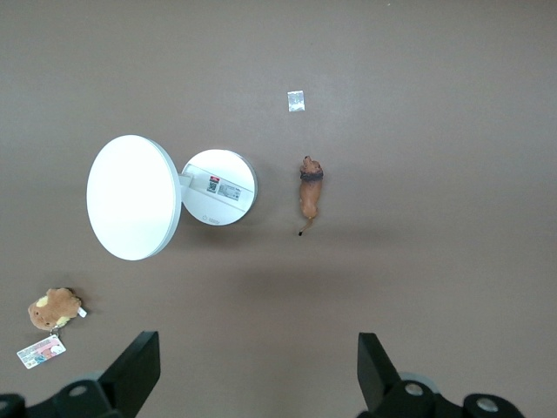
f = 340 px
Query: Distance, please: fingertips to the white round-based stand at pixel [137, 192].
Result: 21.0 centimeters
